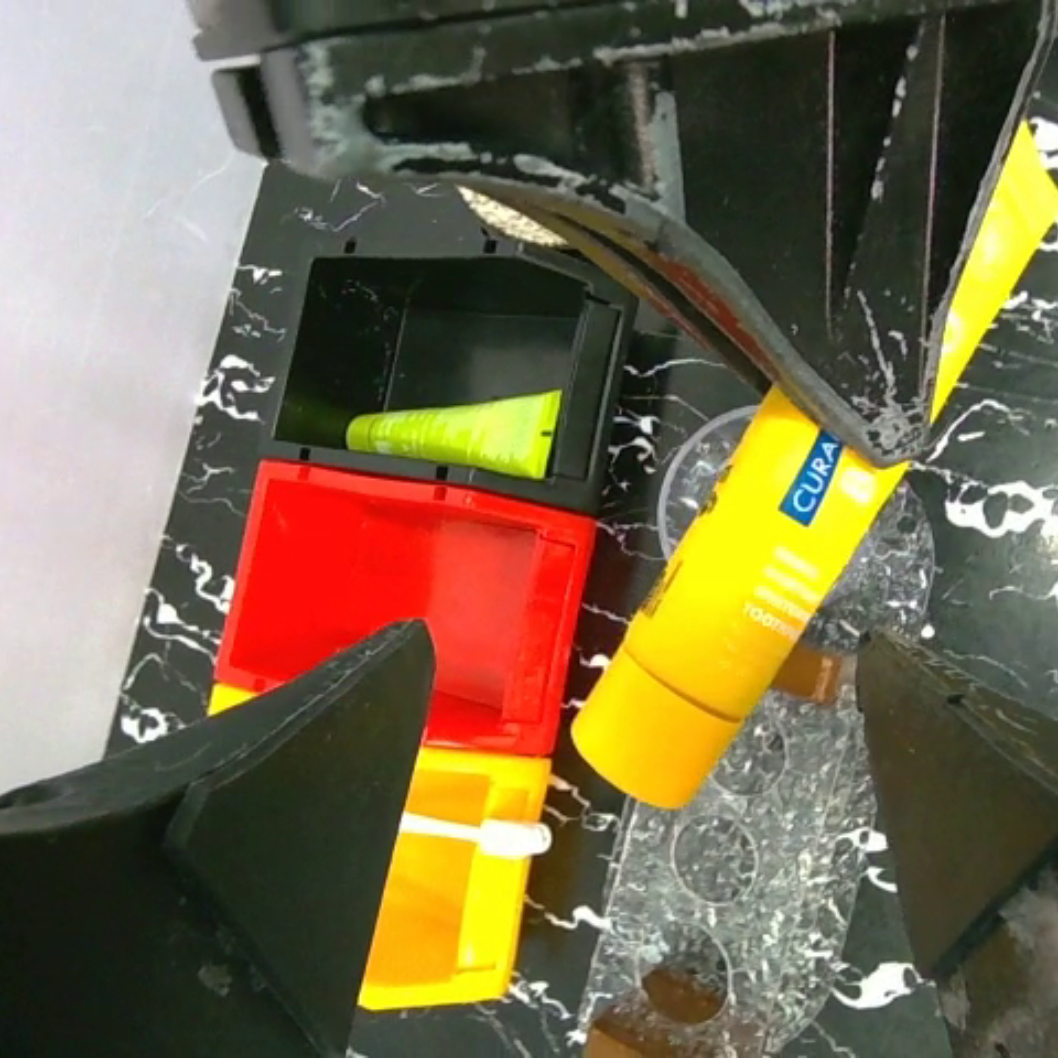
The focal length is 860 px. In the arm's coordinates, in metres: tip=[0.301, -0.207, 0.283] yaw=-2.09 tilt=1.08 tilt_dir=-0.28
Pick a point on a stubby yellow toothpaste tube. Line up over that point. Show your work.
Stubby yellow toothpaste tube: at (752, 567)
Spot straight below the gripper: (666, 650)
Gap right in the image ≈ 0.016 m
Gap up in the image ≈ 0.015 m
Image right, in the arm's axes = (cos(yaw), sin(yaw)) = (cos(-2.09), sin(-2.09)) = (-0.496, -0.868)
Image up, in the arm's axes = (-sin(yaw), cos(yaw)) = (0.868, -0.496)
Move = gap right · image right + gap up · image up = 0.016 · (-0.496, -0.868) + 0.015 · (0.868, -0.496) = (0.005, -0.021) m
Target = tip + move = (0.301, -0.207) + (0.005, -0.021) = (0.306, -0.228) m
Length of the move = √(0.005² + (-0.021)²) = 0.022 m
Already lined up (within 0.02 m)? 0.022 ≥ 0.02, so no
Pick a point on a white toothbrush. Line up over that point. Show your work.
White toothbrush: at (503, 838)
Spot straight below the gripper: (666, 650)
Gap right in the image ≈ -0.167 m
Gap up in the image ≈ -0.079 m
Image right, in the arm's axes = (cos(yaw), sin(yaw)) = (cos(-2.09), sin(-2.09)) = (-0.496, -0.868)
Image up, in the arm's axes = (-sin(yaw), cos(yaw)) = (0.868, -0.496)
Move = gap right · image right + gap up · image up = -0.167 · (-0.496, -0.868) + (-0.079) · (0.868, -0.496) = (0.014, 0.184) m
Target = tip + move = (0.301, -0.207) + (0.014, 0.184) = (0.315, -0.023) m
Length of the move = √(0.014² + 0.184²) = 0.185 m
Already lined up (within 0.02 m)? 0.185 ≥ 0.02, so no
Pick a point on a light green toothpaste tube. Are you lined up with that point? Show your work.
Light green toothpaste tube: at (499, 435)
Spot straight below the gripper: (666, 650)
Gap right in the image ≈ -0.182 m
Gap up in the image ≈ 0.116 m
Image right, in the arm's axes = (cos(yaw), sin(yaw)) = (cos(-2.09), sin(-2.09)) = (-0.496, -0.868)
Image up, in the arm's axes = (-sin(yaw), cos(yaw)) = (0.868, -0.496)
Move = gap right · image right + gap up · image up = -0.182 · (-0.496, -0.868) + 0.116 · (0.868, -0.496) = (0.191, 0.100) m
Target = tip + move = (0.301, -0.207) + (0.191, 0.100) = (0.492, -0.107) m
Length of the move = √(0.191² + 0.100²) = 0.216 m
Lined up (within 0.02 m)? 0.216 ≥ 0.02, so no
